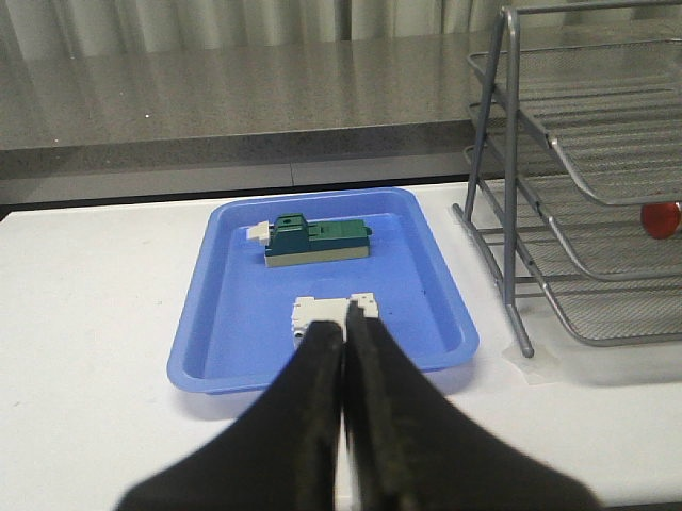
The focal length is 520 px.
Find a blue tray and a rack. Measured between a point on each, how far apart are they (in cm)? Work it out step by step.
Blue tray: pixel (232, 345), depth: about 48.3 cm
Rack: pixel (579, 122), depth: about 50.5 cm
Difference in the image plane: about 38.7 cm
Depth difference = 50.5 - 48.3 = 2.2 cm
Straight-line distance = sqrt(difference in the image plane^2 + depth difference^2) = sqrt(38.7^2 + 2.2^2) = 38.8 cm
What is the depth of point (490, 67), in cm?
49.5
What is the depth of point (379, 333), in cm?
10.3
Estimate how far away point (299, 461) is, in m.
0.06
